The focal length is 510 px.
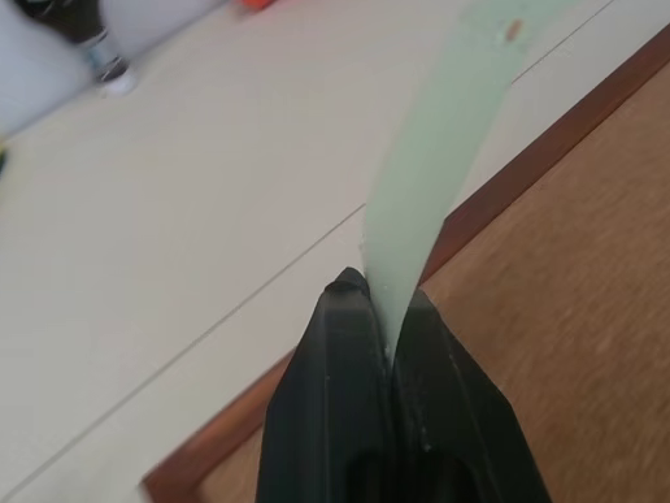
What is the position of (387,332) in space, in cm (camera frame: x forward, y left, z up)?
(7.6, -0.8, -1.2)

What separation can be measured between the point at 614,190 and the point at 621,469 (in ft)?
0.41

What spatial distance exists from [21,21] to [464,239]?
0.48 m

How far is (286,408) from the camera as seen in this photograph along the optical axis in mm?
65

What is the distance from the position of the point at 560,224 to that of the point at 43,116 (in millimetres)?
513

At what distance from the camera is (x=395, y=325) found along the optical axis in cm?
7.5

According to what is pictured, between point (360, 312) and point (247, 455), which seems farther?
point (247, 455)

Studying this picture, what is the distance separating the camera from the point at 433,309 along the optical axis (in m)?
0.08

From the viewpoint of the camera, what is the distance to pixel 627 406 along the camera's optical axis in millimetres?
170

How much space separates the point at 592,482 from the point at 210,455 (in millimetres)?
135

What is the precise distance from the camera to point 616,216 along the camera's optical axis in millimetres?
221

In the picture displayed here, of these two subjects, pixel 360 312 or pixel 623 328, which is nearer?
pixel 360 312

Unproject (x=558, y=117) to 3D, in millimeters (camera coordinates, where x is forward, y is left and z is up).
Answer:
(292, -127, 76)

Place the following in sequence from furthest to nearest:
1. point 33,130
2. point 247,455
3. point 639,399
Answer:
point 33,130, point 247,455, point 639,399

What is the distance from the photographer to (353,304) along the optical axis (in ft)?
0.26

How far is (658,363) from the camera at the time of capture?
176 millimetres

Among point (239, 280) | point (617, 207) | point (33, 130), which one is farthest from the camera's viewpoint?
point (33, 130)

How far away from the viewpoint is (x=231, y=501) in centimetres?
18.7

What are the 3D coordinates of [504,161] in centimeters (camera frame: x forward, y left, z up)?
(27.9, -9.2, 4.8)

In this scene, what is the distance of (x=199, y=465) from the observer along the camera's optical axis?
0.20 meters

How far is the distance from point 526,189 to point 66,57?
0.48 metres

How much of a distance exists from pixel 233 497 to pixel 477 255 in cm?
14.0
